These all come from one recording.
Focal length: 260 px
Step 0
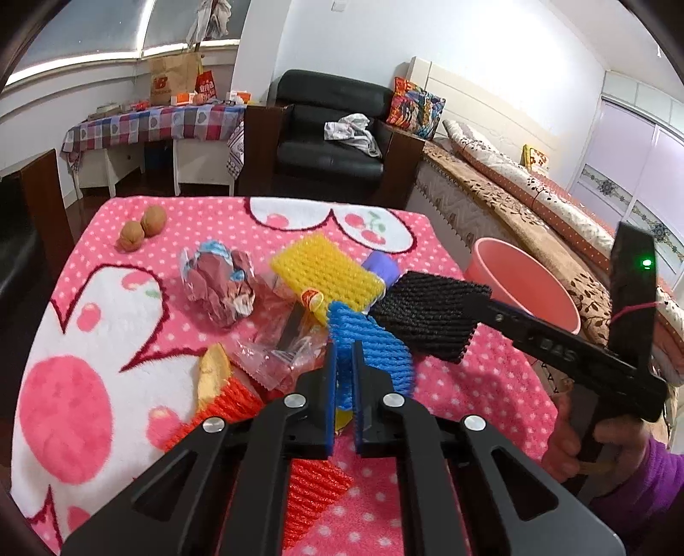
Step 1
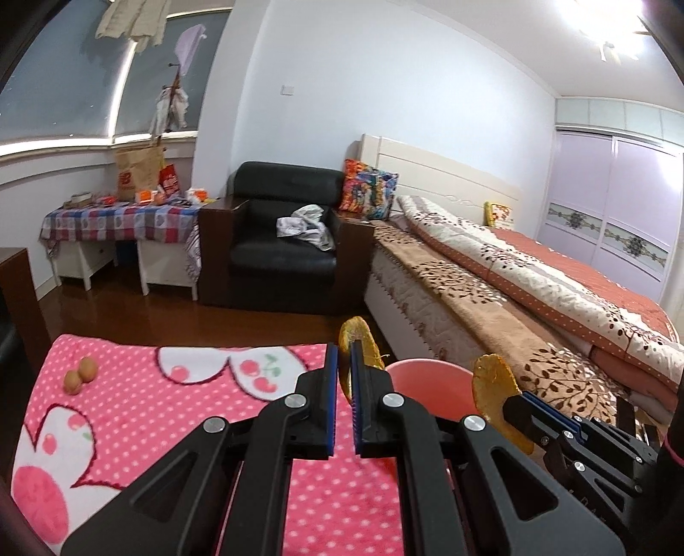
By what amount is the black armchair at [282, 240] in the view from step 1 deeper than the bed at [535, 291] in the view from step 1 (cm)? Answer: ~73.6 centimeters
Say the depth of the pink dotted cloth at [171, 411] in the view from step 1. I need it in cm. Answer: ~25.9 centimeters
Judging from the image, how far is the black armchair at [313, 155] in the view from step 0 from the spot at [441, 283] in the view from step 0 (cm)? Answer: ~115.6 centimeters
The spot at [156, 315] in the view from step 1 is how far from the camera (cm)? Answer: ~115.0 centimeters
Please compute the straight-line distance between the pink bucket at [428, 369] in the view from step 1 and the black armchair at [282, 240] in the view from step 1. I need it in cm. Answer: ~117.5 centimeters
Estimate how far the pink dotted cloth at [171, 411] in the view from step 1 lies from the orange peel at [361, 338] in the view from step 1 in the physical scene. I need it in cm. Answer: ~30.2 centimeters
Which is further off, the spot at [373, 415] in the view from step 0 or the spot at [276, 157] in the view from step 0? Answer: the spot at [276, 157] in the view from step 0
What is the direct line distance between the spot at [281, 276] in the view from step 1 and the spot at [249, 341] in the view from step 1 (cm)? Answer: ~36.6 centimeters
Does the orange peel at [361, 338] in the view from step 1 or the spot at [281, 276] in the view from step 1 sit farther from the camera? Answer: the spot at [281, 276] in the view from step 1
